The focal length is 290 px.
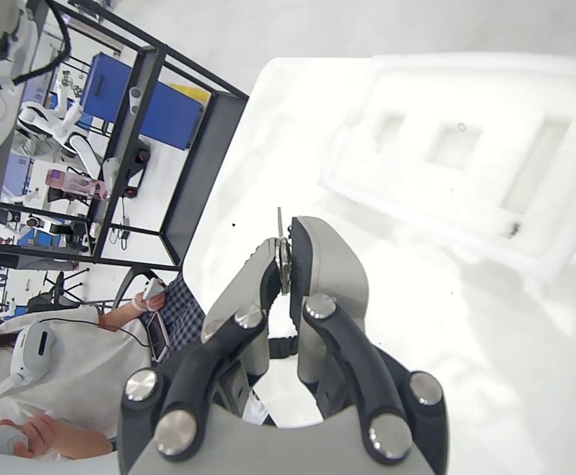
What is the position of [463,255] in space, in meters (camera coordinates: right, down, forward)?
(0.199, 0.020, 0.316)

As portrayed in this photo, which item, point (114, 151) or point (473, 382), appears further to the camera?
point (114, 151)

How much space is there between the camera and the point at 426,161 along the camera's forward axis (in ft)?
1.097

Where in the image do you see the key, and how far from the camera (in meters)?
(282,260), 0.115 meters

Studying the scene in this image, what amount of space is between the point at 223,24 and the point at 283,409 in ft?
9.468

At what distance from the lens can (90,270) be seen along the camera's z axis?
383.0cm

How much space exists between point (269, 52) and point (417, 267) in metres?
1.891

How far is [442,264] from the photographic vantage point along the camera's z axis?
330 millimetres

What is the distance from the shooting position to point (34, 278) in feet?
12.488

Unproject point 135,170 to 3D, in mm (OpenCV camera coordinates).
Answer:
(-1710, -741, 3123)

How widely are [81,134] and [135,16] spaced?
3.623m

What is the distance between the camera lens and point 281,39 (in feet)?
5.597

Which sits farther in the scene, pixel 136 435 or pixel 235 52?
pixel 235 52

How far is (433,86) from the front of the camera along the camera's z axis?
337 millimetres

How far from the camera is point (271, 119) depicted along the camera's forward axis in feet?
2.040

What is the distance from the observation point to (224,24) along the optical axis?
2335mm

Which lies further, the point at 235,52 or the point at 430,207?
the point at 235,52

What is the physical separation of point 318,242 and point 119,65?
217.3 cm
